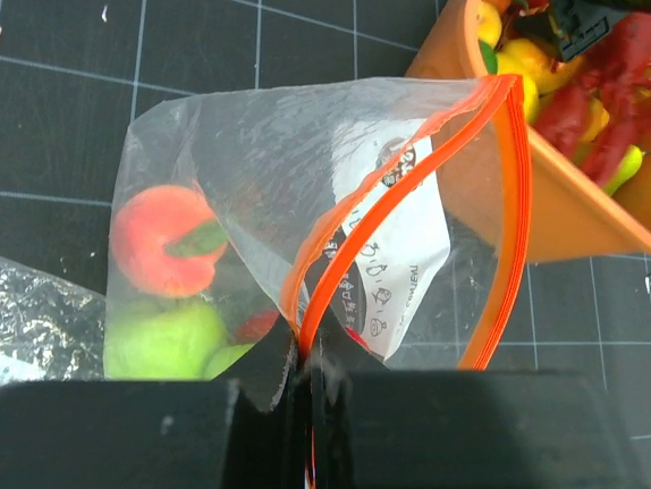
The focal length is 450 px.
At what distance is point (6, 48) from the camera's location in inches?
13.44

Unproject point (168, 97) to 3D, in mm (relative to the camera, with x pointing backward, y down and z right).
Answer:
(-383, -127, -136)

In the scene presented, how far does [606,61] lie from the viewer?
17.37 inches

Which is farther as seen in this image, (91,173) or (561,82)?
(561,82)

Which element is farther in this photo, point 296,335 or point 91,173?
point 91,173

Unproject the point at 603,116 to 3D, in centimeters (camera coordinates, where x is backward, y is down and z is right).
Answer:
(-43.1, -12.3, 26.8)

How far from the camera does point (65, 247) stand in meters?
0.328

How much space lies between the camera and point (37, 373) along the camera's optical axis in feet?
0.997

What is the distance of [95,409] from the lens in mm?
33

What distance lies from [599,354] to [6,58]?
2.148 feet

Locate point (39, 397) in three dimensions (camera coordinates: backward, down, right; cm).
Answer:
(-3.3, 1.2, -2.2)

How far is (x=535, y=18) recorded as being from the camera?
0.433 meters

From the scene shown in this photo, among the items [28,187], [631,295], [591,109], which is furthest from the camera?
[631,295]

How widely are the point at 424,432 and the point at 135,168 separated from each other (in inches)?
14.12

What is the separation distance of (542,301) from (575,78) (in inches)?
9.23

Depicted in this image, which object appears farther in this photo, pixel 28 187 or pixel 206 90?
pixel 206 90

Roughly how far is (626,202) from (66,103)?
52.5 centimetres

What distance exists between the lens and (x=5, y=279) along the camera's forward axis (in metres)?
0.308

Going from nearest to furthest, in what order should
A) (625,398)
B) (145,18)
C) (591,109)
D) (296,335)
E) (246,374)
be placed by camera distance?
(246,374) → (296,335) → (145,18) → (591,109) → (625,398)

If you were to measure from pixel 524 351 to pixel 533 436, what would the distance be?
0.498 metres

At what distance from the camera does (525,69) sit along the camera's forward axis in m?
0.439

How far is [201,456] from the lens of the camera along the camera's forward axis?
0.032 m

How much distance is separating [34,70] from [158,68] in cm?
9.4
